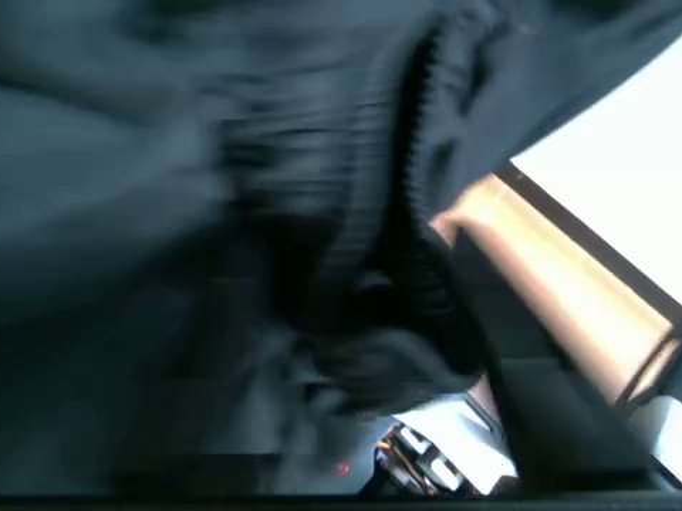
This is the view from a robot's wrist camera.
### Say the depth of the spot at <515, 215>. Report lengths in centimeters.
148.1

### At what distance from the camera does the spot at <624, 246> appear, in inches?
53.7

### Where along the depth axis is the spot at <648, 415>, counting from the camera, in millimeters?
366

